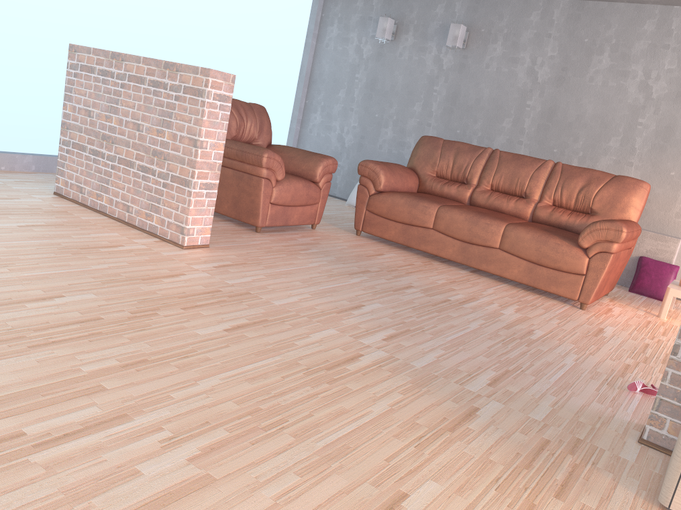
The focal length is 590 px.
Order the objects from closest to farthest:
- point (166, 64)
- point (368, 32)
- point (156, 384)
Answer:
point (156, 384) < point (166, 64) < point (368, 32)

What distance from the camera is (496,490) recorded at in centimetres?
170

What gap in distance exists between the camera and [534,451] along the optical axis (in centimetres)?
198

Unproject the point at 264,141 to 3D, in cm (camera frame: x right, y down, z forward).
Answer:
(-65, -97, 510)

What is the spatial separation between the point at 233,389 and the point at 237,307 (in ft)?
2.65

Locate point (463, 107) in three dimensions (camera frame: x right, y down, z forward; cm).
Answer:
(131, -157, 633)

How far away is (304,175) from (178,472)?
3.57m

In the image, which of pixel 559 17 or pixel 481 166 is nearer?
pixel 481 166

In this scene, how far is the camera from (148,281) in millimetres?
2864

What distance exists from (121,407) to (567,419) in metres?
1.62

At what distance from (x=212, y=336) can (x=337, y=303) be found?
0.91m

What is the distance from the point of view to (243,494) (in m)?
1.46

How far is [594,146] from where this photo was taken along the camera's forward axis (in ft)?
18.5

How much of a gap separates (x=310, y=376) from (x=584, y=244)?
265 cm

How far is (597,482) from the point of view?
1869mm

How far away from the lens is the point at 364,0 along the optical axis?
692 centimetres

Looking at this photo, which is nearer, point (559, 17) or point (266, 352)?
point (266, 352)

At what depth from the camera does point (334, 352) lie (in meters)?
2.46

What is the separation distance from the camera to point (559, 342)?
3278 millimetres

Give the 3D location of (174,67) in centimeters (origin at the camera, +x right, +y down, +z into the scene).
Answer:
(-97, -110, 350)

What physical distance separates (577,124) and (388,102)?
2125 millimetres

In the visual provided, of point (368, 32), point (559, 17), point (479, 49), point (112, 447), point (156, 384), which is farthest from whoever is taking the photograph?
point (368, 32)

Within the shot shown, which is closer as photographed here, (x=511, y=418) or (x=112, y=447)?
(x=112, y=447)
